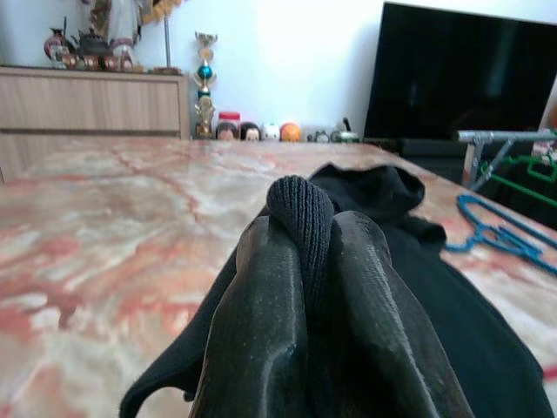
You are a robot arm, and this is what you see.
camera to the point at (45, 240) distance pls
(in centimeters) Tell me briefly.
Around 41.9 centimeters.

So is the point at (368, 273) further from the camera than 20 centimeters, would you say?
No

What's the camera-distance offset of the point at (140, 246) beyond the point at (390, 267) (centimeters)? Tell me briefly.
35.2 centimeters more distance.

